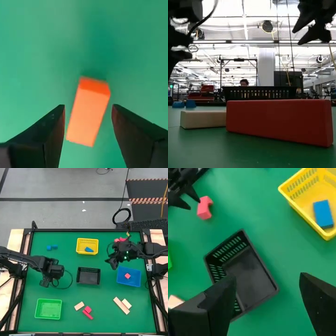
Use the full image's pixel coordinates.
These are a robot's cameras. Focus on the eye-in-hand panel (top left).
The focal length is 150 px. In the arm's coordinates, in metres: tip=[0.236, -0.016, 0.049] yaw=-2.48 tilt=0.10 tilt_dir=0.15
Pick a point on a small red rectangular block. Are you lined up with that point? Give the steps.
Small red rectangular block: pixel (87, 111)
Spot straight below the gripper: (91, 102)
Error right in the image ≈ -0.003 m
Error up in the image ≈ -0.008 m
Image right, in the arm's axes = (cos(yaw), sin(yaw)) = (cos(-2.48), sin(-2.48)) = (-0.789, -0.614)
Image up, in the arm's axes = (-sin(yaw), cos(yaw)) = (0.614, -0.789)
Move = error right * image right + error up * image up = -0.003 * (-0.789, -0.614) + (-0.008) * (0.614, -0.789) = (-0.003, 0.008) m
New position = tip + move = (0.236, -0.016) + (-0.003, 0.008) = (0.233, -0.008) m
Distance to move = sqrt((-0.003)^2 + 0.008^2) = 0.009 m
Lined up (within 0.02 m)? 0.009 < 0.02, so yes
